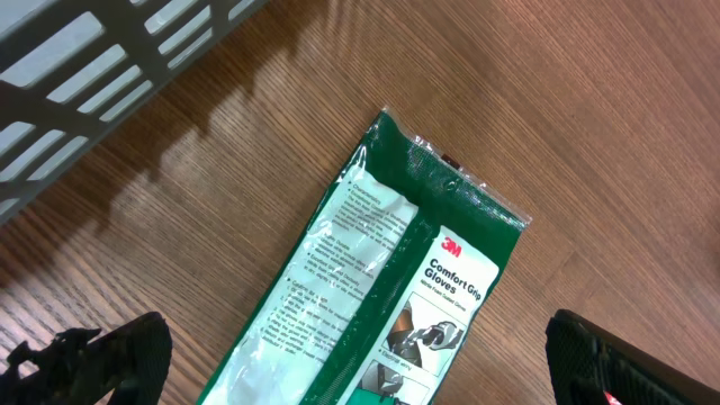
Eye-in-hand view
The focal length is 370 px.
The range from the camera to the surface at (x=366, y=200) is 0.23 meters.
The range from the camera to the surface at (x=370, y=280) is 0.22 meters.
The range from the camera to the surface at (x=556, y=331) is 0.09 meters.
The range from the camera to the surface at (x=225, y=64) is 0.22 meters.
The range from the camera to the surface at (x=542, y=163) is 0.27 meters.
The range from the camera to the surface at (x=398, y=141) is 0.24 meters.
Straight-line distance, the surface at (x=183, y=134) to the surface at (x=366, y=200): 0.11 meters.
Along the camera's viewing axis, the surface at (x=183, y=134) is 0.21 meters out.
